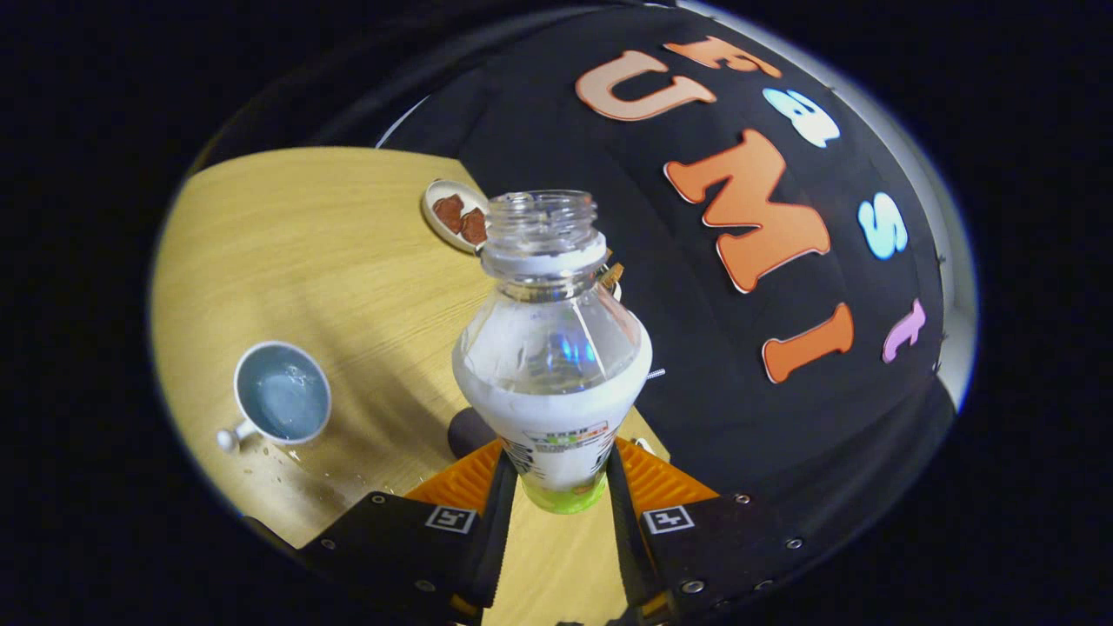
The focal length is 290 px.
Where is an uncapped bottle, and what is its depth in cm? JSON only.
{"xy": [552, 365], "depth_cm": 7.1}
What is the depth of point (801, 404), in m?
0.539
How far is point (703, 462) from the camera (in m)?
0.692
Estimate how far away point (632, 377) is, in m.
0.077
